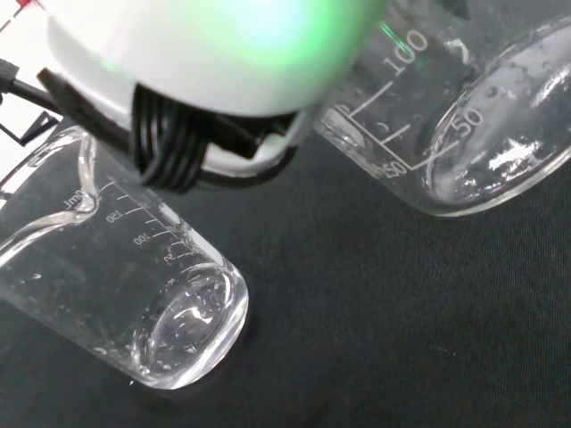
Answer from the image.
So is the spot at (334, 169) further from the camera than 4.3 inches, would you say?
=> yes
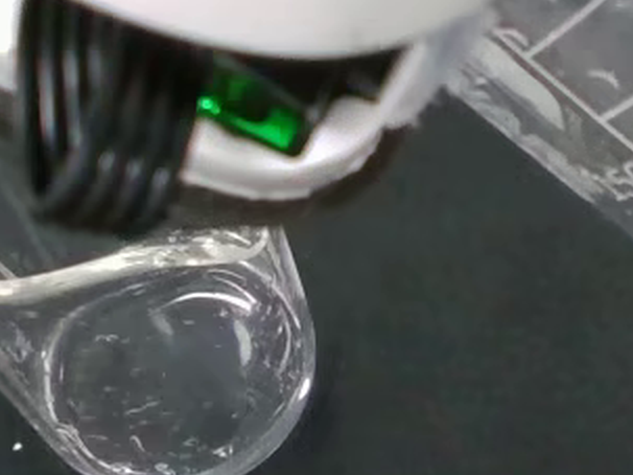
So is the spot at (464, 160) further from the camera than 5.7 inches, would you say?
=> yes
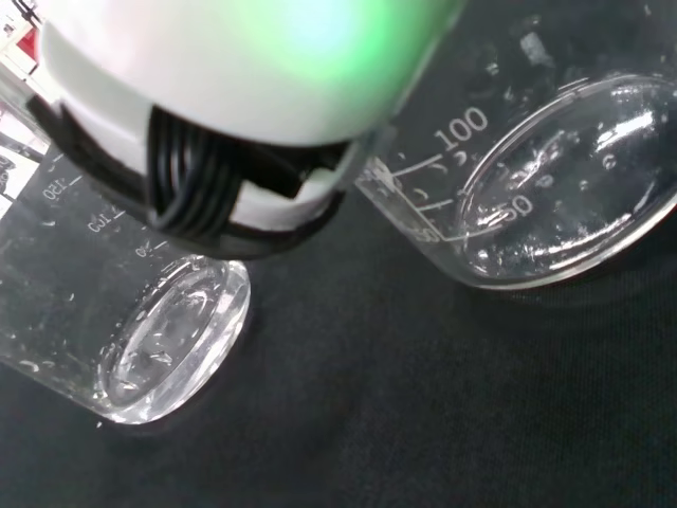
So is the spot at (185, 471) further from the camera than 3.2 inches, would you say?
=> yes
